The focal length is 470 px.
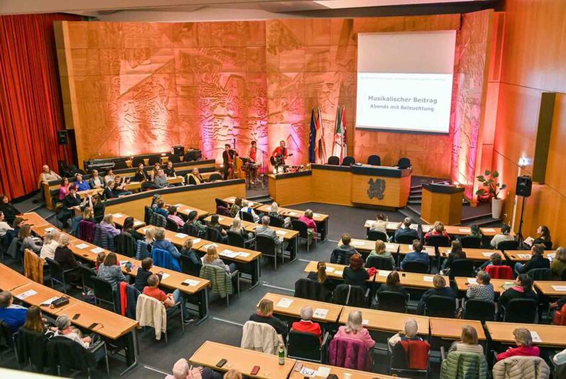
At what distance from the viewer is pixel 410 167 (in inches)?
591

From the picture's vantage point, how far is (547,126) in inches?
387

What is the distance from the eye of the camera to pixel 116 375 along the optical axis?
639cm

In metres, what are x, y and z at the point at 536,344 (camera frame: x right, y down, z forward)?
(3.03, 1.86, 5.66)

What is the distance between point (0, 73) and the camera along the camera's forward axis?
44.9ft

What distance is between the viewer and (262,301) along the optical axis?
599 centimetres

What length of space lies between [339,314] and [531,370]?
7.73ft

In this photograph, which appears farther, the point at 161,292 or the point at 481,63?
the point at 481,63

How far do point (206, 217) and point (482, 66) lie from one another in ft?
28.1

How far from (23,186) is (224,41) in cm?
846

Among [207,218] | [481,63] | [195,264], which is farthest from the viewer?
[481,63]

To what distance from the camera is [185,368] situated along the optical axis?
475 cm

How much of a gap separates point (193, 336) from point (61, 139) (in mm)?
10913

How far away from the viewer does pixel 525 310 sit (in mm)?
6516

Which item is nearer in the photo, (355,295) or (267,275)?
(355,295)

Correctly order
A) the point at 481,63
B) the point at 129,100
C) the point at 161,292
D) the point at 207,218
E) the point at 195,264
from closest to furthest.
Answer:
the point at 161,292 < the point at 195,264 < the point at 207,218 < the point at 481,63 < the point at 129,100

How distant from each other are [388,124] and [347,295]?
400 inches

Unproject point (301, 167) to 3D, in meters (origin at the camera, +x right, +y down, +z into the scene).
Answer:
(0.63, -0.75, 16.12)

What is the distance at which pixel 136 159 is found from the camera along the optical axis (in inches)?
659

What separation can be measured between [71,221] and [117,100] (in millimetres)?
6174

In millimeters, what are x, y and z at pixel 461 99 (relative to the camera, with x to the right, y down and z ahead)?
(5545, -2803, 14719)

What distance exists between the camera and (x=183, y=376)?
4.76 meters

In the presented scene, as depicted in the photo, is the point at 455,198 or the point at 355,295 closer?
the point at 355,295
